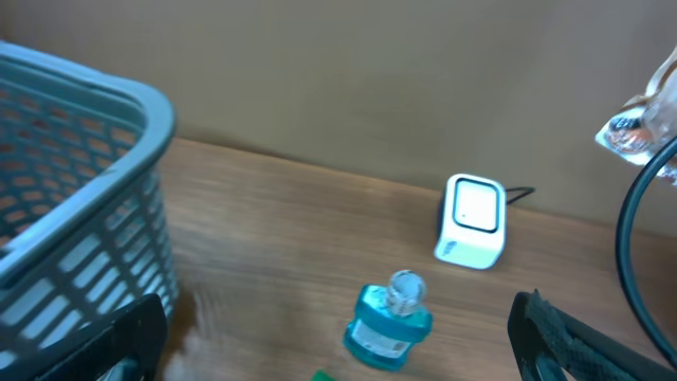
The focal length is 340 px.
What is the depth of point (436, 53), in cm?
47.7
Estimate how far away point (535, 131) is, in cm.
53.2
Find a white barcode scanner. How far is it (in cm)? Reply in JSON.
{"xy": [471, 242], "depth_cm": 49.8}
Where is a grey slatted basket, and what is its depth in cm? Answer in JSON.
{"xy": [88, 121], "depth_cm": 31.2}
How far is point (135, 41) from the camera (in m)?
0.55
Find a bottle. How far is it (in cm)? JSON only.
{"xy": [391, 324], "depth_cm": 32.3}
